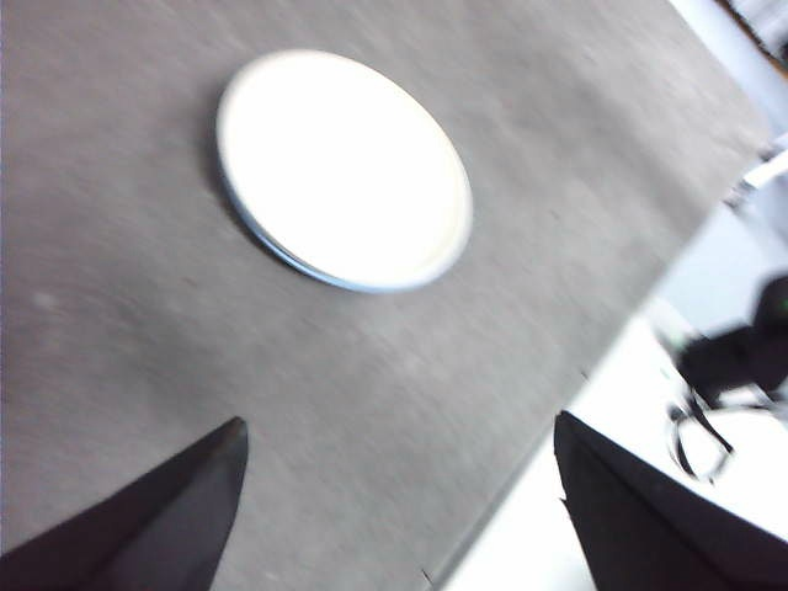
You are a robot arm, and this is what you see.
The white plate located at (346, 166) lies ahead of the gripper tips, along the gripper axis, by 0.36m.
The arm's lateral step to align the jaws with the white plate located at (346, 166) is 0.05m to the left.
